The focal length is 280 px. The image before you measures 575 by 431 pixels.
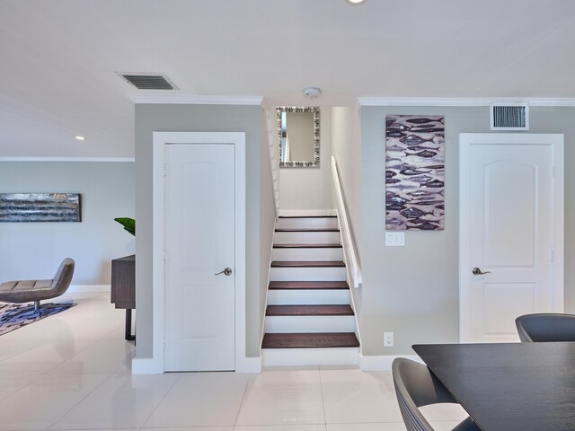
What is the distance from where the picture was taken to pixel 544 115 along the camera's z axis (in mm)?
2578

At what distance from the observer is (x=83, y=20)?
5.01 ft

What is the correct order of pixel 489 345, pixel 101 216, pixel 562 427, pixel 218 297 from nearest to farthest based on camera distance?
pixel 562 427 < pixel 489 345 < pixel 218 297 < pixel 101 216

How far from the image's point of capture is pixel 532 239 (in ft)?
8.38

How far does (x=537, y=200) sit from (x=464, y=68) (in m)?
1.47

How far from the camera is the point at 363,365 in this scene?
2.54 m

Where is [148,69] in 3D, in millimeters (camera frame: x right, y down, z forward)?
(-1020, -1073, 2049)

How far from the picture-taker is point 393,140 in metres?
2.56

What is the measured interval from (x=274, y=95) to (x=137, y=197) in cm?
154

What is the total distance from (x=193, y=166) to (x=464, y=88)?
2.43 metres

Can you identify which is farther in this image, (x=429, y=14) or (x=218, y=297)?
(x=218, y=297)

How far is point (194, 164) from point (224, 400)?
1.95 metres

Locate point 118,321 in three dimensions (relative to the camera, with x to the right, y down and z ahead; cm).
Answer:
(-236, 147, 388)

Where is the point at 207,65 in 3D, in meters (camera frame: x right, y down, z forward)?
(-0.57, -1.07, 2.00)

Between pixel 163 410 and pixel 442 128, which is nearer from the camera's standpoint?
pixel 163 410

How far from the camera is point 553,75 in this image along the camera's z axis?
2131mm

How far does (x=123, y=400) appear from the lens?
7.01ft

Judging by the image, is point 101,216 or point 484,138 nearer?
point 484,138

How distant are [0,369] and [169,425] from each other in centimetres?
200

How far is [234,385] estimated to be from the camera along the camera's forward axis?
232 centimetres

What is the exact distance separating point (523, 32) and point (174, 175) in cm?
264

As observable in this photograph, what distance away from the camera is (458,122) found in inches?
102

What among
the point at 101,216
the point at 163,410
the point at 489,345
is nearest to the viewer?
the point at 489,345
